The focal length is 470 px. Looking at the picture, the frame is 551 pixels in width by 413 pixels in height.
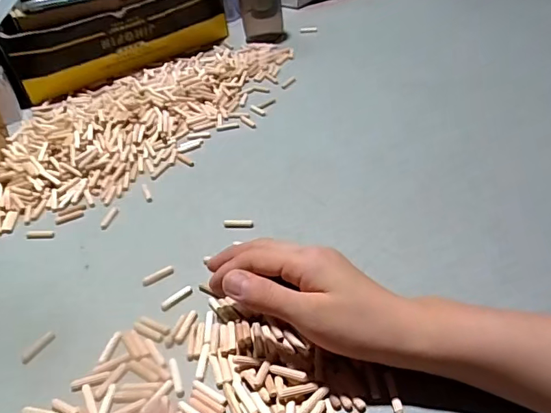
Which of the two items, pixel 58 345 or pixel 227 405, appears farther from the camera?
pixel 58 345

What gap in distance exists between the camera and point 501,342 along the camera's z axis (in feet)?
0.926

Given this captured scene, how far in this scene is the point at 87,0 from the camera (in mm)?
686

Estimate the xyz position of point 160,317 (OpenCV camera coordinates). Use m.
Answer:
(-0.096, 0.093, 0.390)

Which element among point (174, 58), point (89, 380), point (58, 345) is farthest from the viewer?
point (174, 58)

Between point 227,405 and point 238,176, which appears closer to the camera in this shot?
point 227,405

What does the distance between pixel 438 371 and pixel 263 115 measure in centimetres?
42.9

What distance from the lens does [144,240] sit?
0.471m

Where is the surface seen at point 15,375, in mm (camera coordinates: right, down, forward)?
(-206, 133, 370)

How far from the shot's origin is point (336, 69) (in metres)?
0.739

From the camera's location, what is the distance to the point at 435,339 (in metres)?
0.292

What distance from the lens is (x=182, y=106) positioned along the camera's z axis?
0.643m

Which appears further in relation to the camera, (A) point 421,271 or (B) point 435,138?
(B) point 435,138

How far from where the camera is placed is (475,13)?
2.999 ft

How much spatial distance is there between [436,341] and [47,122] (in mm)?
593

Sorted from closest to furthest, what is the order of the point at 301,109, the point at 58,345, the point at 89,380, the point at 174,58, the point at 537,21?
the point at 89,380
the point at 58,345
the point at 301,109
the point at 174,58
the point at 537,21

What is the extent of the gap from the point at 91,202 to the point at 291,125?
0.259 m

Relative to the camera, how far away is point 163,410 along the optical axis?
326mm

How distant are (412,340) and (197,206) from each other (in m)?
0.284

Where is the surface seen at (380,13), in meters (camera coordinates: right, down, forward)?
(0.202, -0.370, 0.899)

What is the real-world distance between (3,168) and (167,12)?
381mm

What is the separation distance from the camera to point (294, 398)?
12.65 inches

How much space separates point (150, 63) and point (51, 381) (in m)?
0.562
